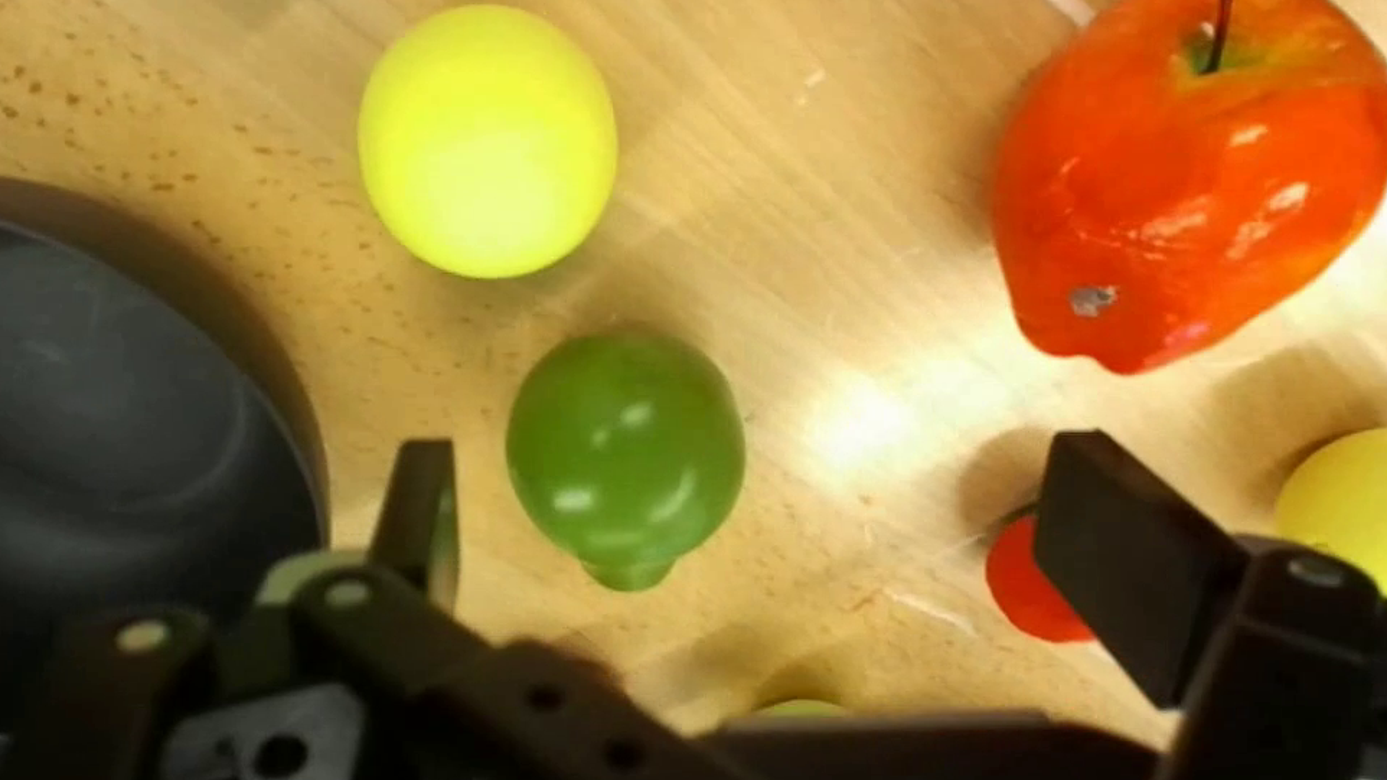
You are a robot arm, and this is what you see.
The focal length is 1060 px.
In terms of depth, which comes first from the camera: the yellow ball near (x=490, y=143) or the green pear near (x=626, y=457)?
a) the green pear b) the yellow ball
b
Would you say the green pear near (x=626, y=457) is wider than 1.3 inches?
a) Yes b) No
a
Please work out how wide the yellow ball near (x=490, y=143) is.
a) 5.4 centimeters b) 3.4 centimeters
a
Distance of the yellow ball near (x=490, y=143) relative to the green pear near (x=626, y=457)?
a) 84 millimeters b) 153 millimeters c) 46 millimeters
a
